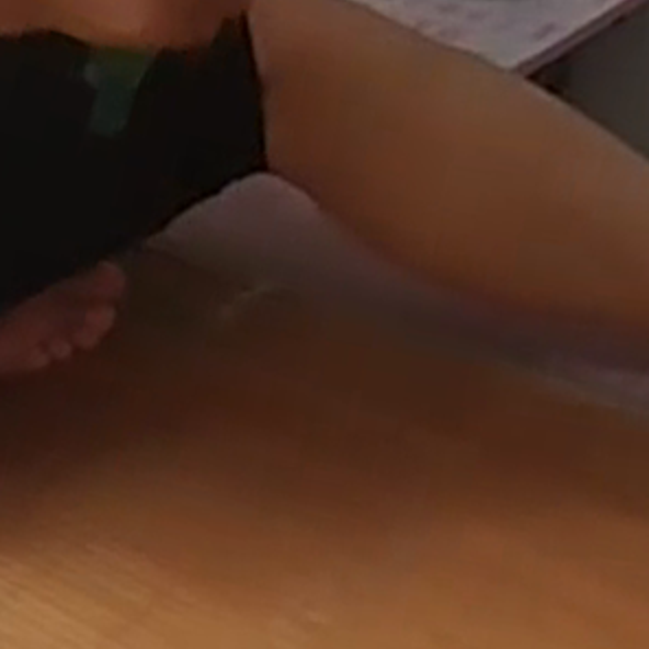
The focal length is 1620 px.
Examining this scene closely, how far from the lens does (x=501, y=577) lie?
737mm

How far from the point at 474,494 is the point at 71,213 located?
30.3 centimetres

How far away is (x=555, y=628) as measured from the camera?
2.318ft

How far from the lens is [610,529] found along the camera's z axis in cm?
76.0

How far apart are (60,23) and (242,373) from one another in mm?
284

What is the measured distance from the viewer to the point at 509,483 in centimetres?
79.6

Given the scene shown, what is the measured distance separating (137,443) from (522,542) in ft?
0.691

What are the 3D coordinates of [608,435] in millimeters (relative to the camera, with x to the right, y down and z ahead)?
(143, 56, 827)

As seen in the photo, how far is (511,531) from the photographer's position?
30.04 inches

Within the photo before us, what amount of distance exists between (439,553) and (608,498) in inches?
3.49

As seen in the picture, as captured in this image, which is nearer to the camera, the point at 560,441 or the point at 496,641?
the point at 496,641

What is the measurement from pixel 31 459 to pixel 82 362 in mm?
83

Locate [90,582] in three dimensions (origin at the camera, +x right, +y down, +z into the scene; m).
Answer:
(-0.110, 0.121, 0.753)

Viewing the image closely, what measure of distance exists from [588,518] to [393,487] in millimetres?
95

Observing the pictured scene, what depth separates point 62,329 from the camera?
35.97 inches

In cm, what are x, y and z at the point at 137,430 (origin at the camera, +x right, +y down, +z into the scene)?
(-9.9, 5.6, 84.7)

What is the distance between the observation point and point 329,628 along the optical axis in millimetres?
715

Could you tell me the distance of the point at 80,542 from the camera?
779mm

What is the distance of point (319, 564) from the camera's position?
2.470 ft
